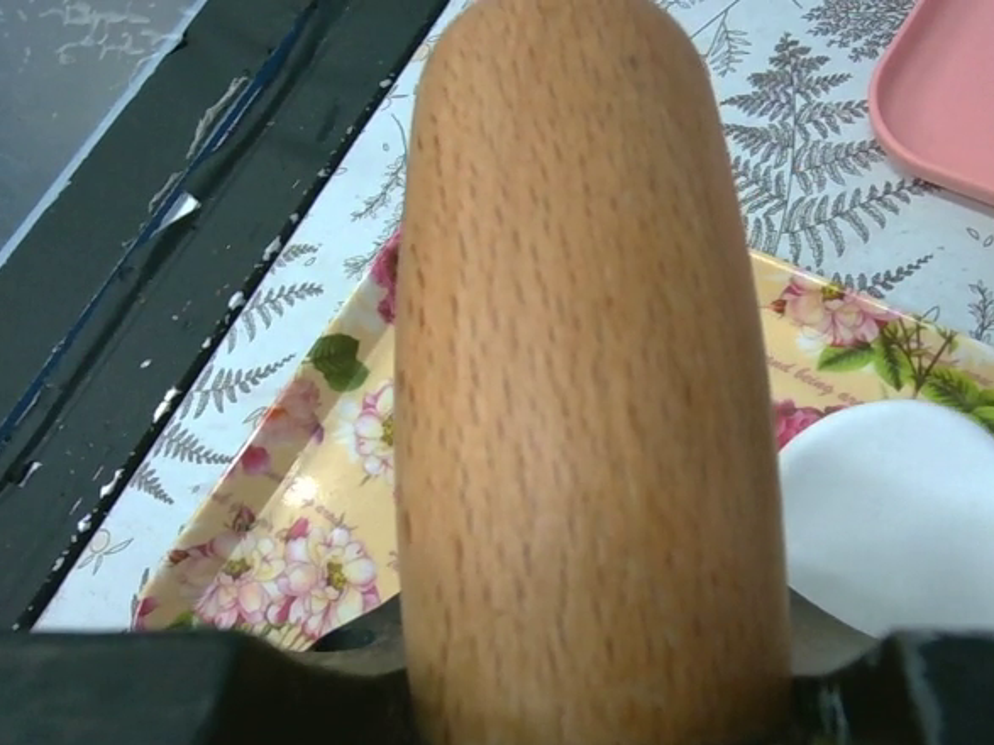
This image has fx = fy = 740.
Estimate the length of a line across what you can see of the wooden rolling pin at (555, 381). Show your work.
True span ≈ 3.4 cm
Opposite edges: (396, 390), (766, 370)
Apparent span = √((766 - 396)² + (390 - 370)²) = 371 px
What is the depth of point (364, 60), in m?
0.322
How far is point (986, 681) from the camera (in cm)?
3.2
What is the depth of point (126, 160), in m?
0.327
